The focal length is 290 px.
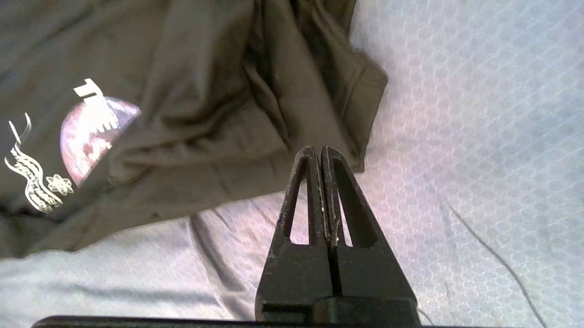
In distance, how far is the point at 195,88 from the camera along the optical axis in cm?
16.5

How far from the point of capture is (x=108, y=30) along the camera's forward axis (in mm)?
212

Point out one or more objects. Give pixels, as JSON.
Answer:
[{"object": "garment", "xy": [205, 113]}]

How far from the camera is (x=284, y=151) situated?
185mm

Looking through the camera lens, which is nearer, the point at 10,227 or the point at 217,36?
the point at 217,36

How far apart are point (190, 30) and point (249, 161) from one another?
0.084 meters

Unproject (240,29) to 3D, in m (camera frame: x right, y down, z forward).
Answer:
(-0.029, -0.074, 0.160)

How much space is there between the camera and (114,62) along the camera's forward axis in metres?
0.222

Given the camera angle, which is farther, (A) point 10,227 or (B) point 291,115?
(A) point 10,227

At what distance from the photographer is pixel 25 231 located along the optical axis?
0.969 feet

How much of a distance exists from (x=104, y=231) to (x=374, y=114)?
236mm

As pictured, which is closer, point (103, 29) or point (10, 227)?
point (103, 29)

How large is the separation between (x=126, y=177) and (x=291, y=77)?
12.7 centimetres

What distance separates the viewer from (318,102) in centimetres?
17.5

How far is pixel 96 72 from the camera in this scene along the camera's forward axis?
232 mm

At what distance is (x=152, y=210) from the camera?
22.1 cm

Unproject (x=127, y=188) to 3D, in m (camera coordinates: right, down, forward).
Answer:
(-0.121, 0.017, 0.212)

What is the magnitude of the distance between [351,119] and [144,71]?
6.27 inches
